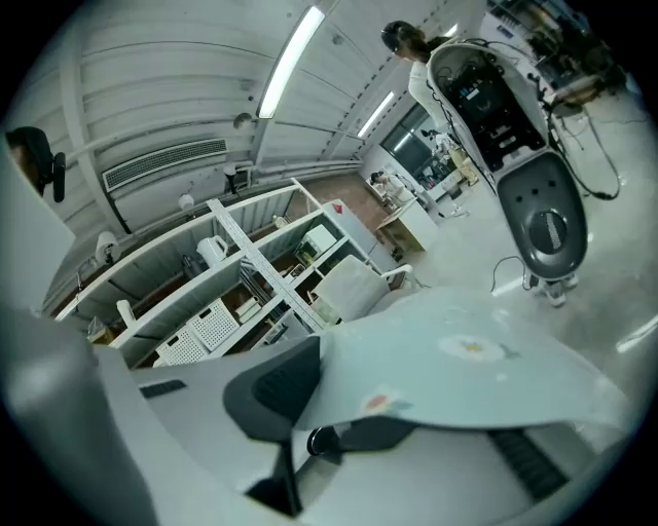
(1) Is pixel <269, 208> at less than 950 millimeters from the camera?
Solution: no
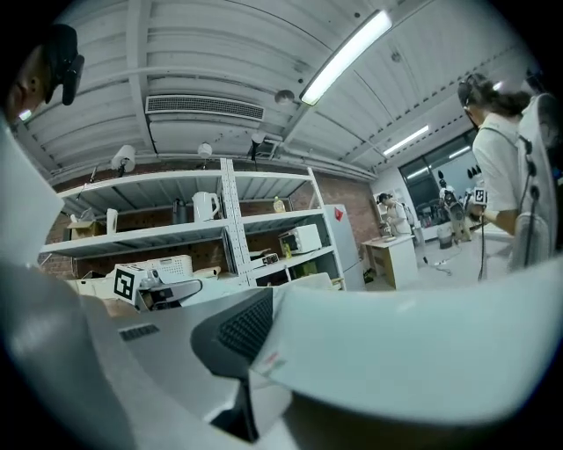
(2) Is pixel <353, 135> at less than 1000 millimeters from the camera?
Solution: no
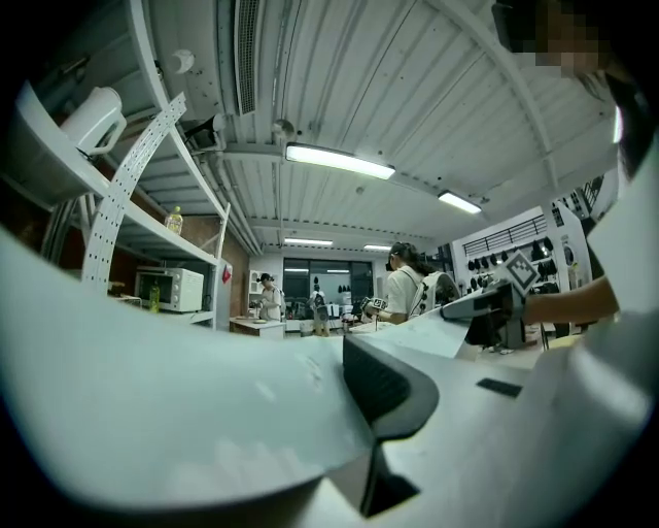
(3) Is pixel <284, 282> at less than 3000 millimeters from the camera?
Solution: no
